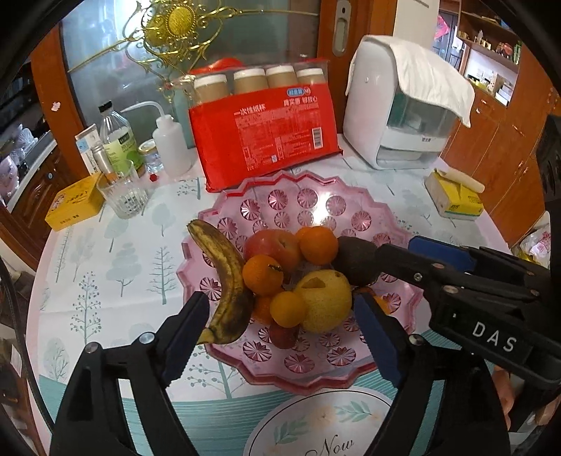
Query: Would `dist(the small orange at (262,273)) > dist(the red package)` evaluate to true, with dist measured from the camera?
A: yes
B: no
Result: B
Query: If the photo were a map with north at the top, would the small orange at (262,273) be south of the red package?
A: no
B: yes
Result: B
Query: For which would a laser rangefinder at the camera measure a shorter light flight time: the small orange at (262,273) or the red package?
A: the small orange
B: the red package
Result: A
